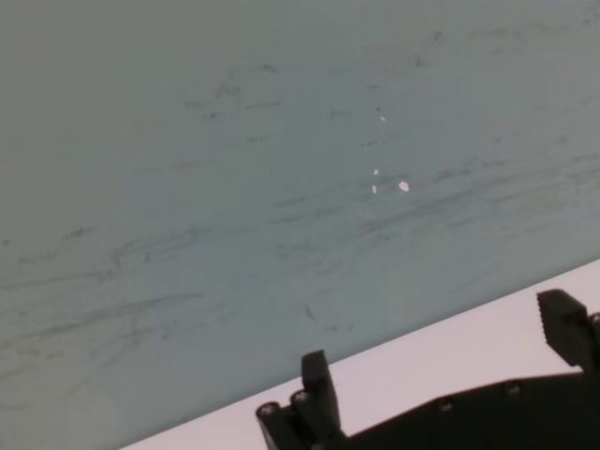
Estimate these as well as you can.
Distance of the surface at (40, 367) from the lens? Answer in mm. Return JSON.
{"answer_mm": 400}
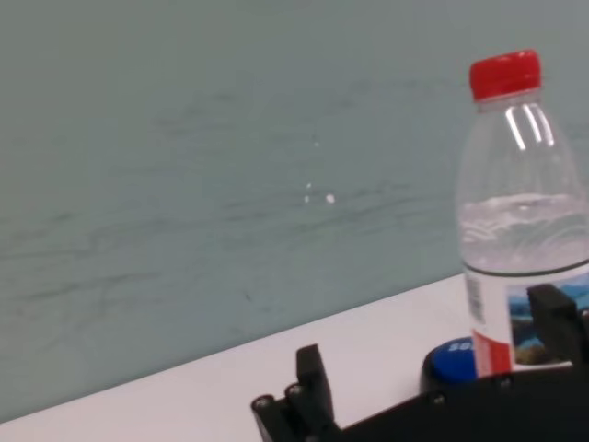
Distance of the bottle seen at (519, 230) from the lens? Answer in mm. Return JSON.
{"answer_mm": 259}
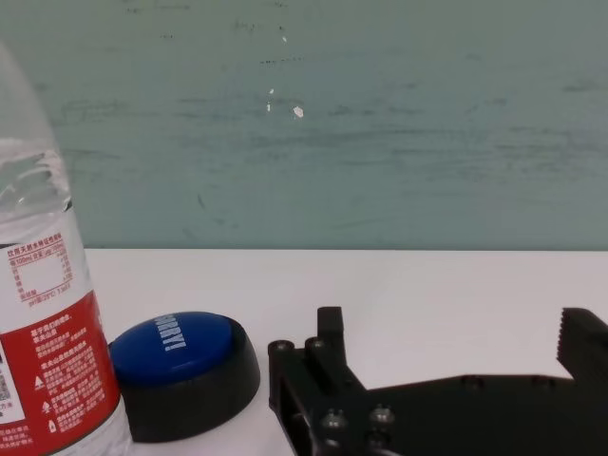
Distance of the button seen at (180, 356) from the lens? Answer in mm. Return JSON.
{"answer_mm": 287}
